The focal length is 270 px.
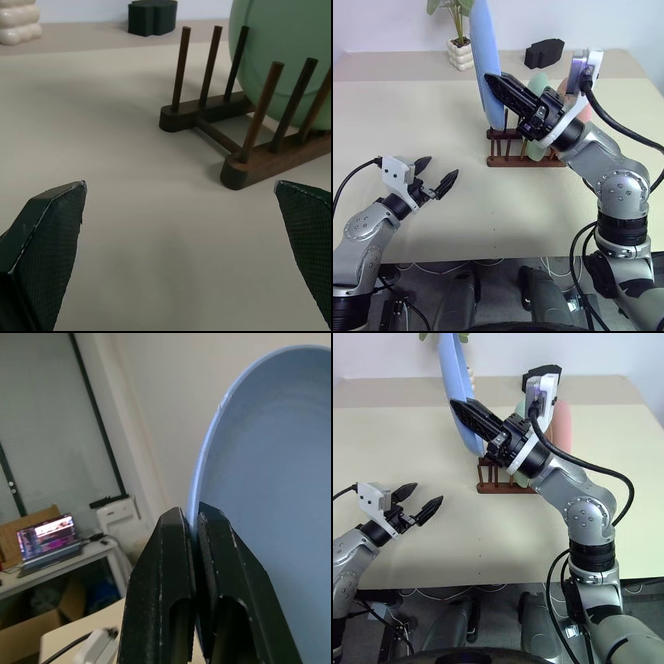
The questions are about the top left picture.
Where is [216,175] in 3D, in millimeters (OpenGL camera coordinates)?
(41, -7, -223)

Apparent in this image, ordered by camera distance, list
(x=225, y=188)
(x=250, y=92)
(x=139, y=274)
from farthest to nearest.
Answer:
(x=250, y=92) → (x=225, y=188) → (x=139, y=274)

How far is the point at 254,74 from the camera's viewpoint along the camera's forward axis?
0.276 metres

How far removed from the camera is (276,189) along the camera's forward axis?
4.18 inches

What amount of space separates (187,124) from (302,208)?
0.198 meters

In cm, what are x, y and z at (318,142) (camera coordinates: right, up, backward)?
(14.1, 2.1, -25.5)

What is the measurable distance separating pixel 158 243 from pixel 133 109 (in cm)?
17.6

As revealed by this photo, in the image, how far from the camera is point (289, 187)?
95mm

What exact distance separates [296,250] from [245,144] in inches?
4.78

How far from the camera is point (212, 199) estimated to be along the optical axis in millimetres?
198

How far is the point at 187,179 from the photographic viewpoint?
211mm

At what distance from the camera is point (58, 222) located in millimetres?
76

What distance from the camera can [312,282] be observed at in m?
0.081

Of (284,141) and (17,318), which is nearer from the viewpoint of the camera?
(17,318)

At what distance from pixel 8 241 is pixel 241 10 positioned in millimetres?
291

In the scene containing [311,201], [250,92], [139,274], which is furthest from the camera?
[250,92]

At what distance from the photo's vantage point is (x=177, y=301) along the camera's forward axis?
0.130 m

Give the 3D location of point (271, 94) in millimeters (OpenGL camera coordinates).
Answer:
(68, 46, -179)

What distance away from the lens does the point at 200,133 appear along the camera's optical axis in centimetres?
27.6

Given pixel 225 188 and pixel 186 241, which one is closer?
pixel 186 241

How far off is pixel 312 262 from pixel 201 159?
0.160 m

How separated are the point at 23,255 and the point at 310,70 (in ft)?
0.671

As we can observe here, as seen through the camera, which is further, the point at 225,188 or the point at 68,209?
the point at 225,188
